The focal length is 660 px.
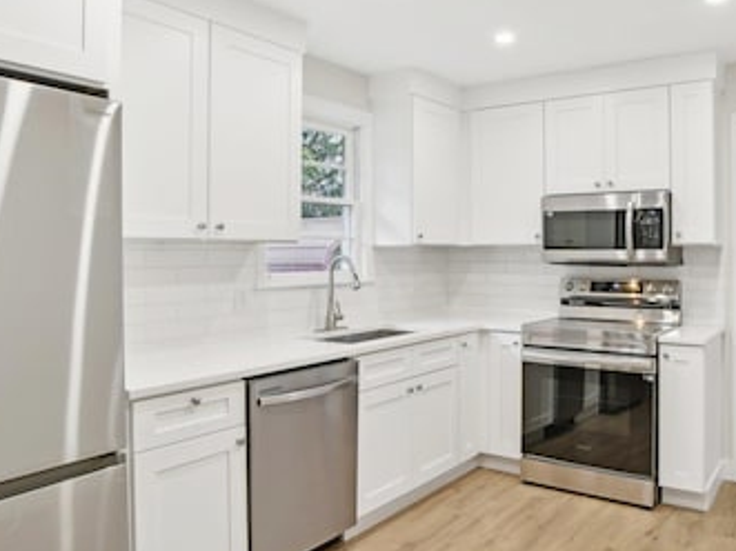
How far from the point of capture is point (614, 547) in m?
3.07

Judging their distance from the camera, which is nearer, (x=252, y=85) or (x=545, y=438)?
(x=252, y=85)

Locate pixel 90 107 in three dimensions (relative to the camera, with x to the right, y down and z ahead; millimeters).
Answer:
(-829, -510, 2078)

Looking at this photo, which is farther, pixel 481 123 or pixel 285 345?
pixel 481 123

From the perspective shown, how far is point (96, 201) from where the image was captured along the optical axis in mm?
2091

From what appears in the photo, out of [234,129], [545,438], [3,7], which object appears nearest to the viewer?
[3,7]

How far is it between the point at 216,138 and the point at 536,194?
224cm

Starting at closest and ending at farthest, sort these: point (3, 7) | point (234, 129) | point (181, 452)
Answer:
1. point (3, 7)
2. point (181, 452)
3. point (234, 129)

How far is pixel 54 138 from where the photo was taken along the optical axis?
78.9 inches

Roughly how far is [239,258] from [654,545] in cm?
250

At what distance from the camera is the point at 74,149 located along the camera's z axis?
6.71 ft

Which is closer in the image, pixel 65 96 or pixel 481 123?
pixel 65 96

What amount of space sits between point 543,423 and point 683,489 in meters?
0.84

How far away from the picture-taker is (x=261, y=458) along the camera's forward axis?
275 centimetres

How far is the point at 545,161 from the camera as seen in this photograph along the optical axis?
4260 mm

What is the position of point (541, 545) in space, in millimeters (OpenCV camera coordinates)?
(850, 1306, 3133)

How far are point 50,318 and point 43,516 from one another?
560mm

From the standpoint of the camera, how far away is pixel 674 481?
11.4 feet

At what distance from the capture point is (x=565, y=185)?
4169 mm

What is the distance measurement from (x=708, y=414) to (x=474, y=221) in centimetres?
196

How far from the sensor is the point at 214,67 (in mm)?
2960

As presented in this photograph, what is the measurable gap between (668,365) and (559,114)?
5.74ft

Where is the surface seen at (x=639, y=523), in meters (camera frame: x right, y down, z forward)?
(1.43, 1.30, 3.34)
